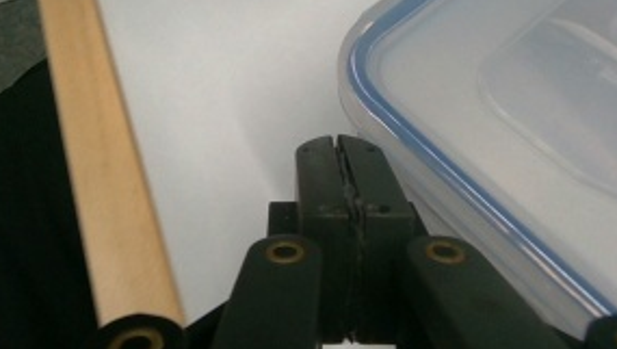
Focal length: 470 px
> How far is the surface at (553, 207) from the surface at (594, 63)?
6.5 cm
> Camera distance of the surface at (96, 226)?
16.7 cm
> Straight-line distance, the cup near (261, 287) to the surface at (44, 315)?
I can't find the cup in this picture.
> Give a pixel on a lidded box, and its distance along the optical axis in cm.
(585, 118), 17.6 cm
